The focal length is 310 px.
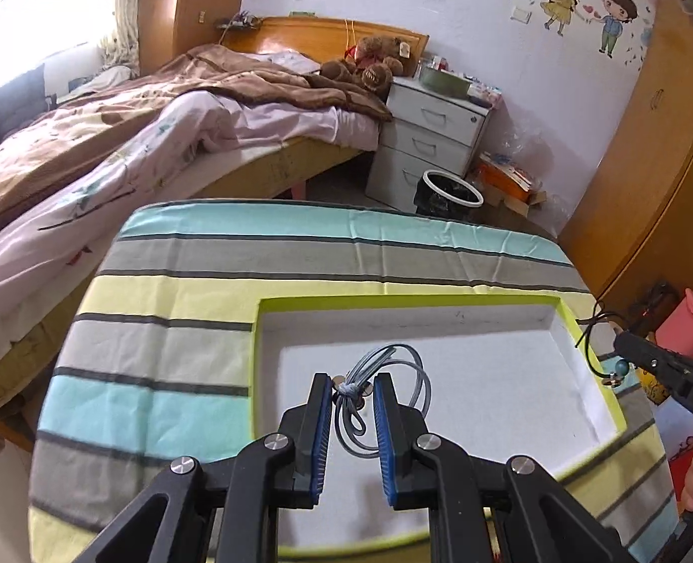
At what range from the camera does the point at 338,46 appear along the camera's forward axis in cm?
137.5

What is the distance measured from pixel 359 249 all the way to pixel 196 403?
0.199 meters

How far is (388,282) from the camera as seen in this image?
0.892 feet

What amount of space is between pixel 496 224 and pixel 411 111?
2.295ft

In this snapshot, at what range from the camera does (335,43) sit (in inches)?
54.04

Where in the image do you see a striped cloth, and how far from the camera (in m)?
(167, 343), 0.189 m

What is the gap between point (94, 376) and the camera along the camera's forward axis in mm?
153

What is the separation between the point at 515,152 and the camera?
4.151 feet

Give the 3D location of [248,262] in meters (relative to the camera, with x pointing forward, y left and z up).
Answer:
(0.260, 0.085, 0.017)

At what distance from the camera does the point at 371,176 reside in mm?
1340

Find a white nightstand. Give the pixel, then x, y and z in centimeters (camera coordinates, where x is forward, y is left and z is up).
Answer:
[431, 142], at (111.7, -33.5, 56.2)

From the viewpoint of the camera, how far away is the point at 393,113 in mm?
1111

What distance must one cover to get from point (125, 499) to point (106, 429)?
0.152 ft

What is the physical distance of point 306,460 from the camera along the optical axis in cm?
6.7

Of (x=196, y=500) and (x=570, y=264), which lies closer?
(x=196, y=500)

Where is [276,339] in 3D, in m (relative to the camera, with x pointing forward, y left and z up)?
(0.207, 0.048, -0.040)

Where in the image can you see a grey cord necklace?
(423,380)

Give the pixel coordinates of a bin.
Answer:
[446, 197]

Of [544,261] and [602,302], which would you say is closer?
[544,261]

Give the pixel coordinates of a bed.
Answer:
[107,152]

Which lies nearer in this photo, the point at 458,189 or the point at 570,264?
the point at 570,264

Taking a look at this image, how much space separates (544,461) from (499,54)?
65.78 inches
